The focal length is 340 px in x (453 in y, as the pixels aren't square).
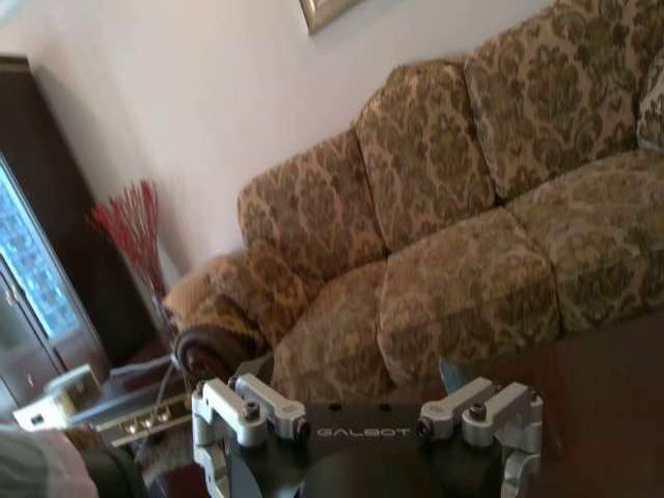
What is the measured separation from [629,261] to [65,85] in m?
3.051

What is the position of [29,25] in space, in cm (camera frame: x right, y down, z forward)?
(-198.1, -112.2, 218.9)

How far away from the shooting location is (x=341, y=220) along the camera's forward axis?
5.613ft

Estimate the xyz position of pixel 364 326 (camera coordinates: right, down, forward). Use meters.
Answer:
(0.111, 0.195, 1.242)

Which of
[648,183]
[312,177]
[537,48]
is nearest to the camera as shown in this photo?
[648,183]

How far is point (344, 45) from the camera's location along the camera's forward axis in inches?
72.06

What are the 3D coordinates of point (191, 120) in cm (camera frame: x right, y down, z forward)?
(-90.1, -63.6, 211.6)

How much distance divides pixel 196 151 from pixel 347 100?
1006 mm

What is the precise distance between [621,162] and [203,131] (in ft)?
6.924

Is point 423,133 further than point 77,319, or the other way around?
point 77,319

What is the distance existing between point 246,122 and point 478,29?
133.3 centimetres

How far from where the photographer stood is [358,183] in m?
1.688

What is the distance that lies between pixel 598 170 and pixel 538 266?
54.1 centimetres

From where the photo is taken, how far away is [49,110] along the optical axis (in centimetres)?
226.8

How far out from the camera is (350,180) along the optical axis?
1.694 m

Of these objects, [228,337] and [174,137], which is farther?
[174,137]

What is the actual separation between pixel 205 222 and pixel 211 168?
11.13 inches

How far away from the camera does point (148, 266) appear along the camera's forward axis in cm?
223.1

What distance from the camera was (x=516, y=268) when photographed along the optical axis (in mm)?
1048

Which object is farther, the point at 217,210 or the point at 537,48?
the point at 217,210

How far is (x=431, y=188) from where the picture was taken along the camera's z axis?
1572 millimetres

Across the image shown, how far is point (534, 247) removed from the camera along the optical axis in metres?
1.108

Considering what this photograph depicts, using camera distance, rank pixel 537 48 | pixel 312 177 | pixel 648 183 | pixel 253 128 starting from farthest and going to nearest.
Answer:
pixel 253 128, pixel 312 177, pixel 537 48, pixel 648 183
